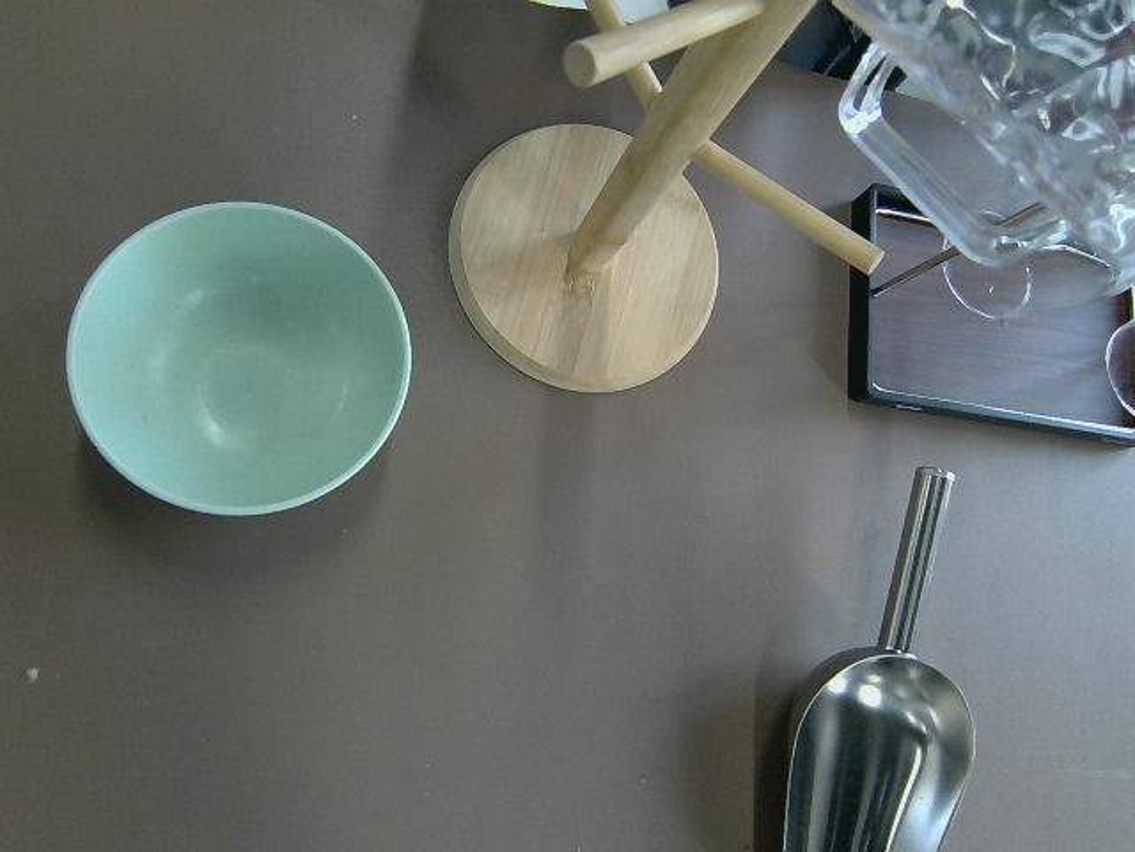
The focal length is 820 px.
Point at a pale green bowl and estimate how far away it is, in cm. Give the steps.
Pixel: (236, 354)
Endpoints: (239, 203), (239, 515)
Size in the image = 515 - 203 = 312 px
True size ~ 13.3 cm
Depth = focal length * true size / size in the image = 820 * 13.3 / 312 = 35.0 cm
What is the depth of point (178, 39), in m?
0.416
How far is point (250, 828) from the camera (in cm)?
35.8
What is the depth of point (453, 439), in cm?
41.3
